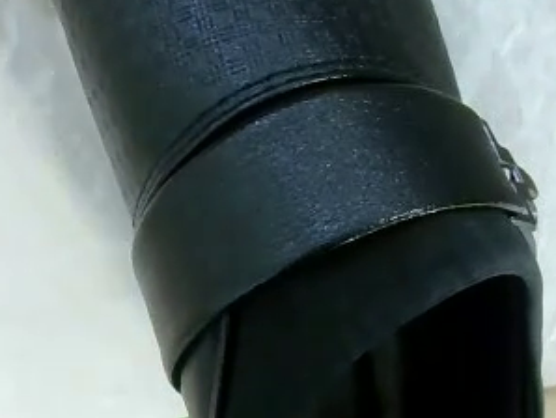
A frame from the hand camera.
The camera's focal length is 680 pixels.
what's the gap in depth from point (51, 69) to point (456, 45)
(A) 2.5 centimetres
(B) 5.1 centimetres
B
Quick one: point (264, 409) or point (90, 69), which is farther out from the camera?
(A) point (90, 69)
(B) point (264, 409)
A
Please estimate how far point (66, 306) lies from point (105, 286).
2.1 centimetres
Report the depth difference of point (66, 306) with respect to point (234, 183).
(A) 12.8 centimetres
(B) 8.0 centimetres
A
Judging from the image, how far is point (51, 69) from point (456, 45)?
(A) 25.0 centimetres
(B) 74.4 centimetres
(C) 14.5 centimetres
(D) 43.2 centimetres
C
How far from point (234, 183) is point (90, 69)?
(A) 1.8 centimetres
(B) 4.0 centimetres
B
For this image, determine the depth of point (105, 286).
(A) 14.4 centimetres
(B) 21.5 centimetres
B
